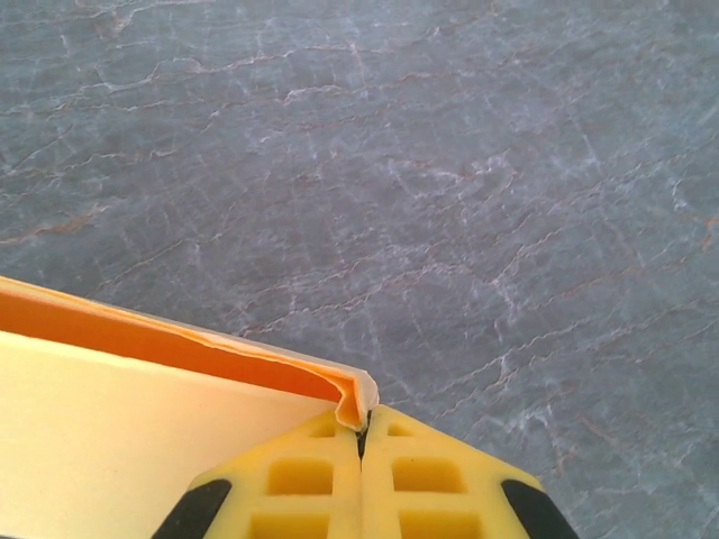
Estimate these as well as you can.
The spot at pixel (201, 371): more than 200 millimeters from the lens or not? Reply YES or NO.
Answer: NO
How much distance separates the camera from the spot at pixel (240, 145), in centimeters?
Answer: Around 27.6 centimeters.
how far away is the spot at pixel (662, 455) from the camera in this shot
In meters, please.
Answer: 0.218 meters, roughly.
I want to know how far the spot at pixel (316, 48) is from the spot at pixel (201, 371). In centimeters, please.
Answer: Around 27.4 centimeters, point to point.
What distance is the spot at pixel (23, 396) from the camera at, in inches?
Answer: Roughly 4.7 inches.
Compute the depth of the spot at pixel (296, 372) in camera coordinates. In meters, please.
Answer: The depth is 0.113 meters.
